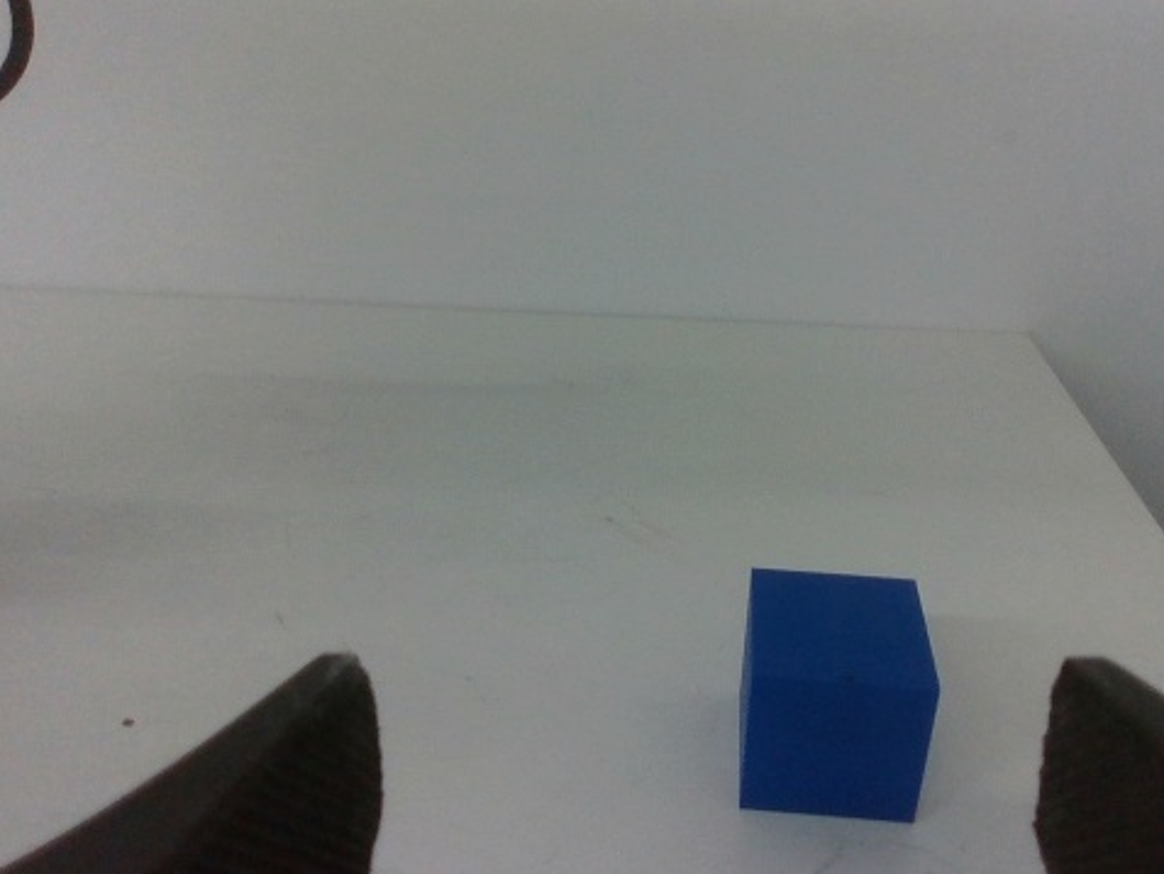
Q1. Determine the physical width of the blue cube.
A1. about 5.0 centimetres

